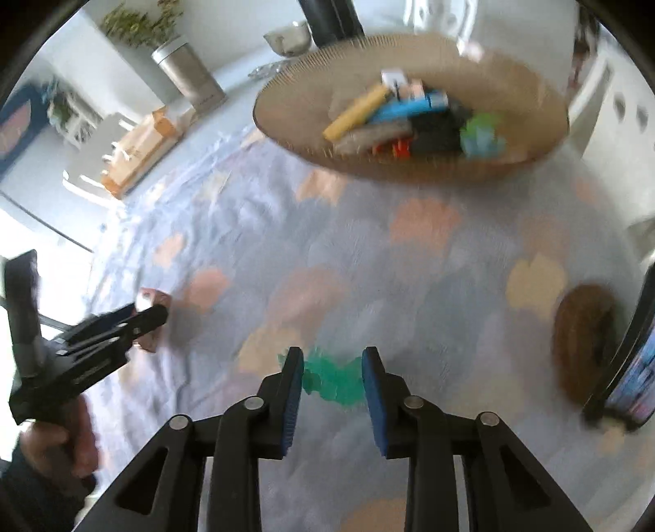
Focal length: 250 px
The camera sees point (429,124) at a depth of 16.7 centimeters.
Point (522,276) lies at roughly 13.4 centimeters from the camera.
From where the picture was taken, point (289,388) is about 8.5 centimeters away.
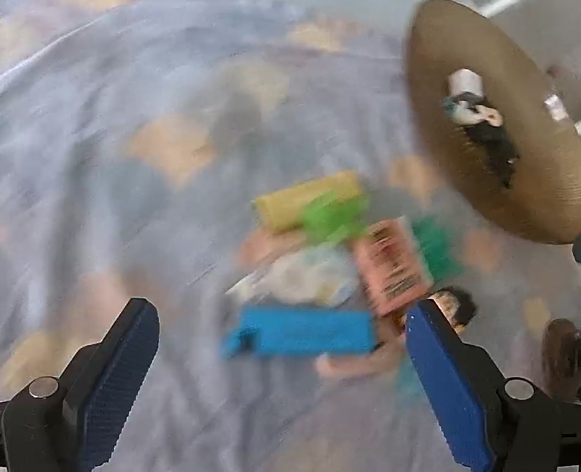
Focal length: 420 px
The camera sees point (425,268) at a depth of 27.3 centimeters.
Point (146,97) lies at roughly 23.9 centimeters from the camera.
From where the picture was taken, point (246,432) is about 19.9 centimeters away.
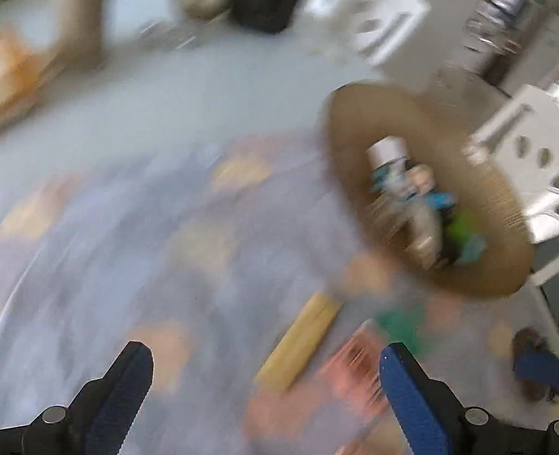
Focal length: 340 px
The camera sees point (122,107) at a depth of 31.4 centimeters.
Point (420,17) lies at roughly 57.7 centimeters from the camera.
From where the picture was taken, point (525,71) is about 359.3 centimeters away.
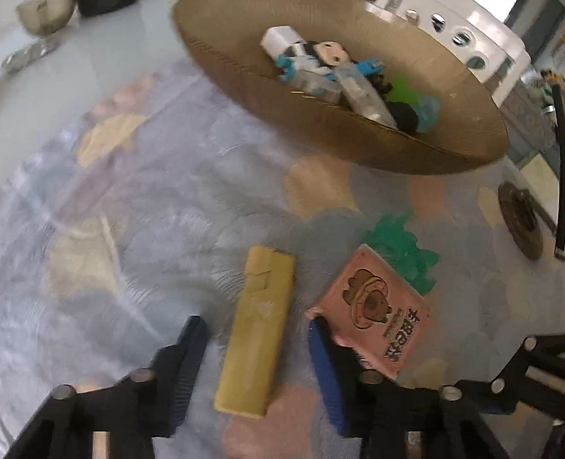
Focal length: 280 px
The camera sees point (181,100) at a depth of 18.3 centimeters.
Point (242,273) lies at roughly 13.6 centimeters from the camera.
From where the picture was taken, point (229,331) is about 12.1 centimeters away.
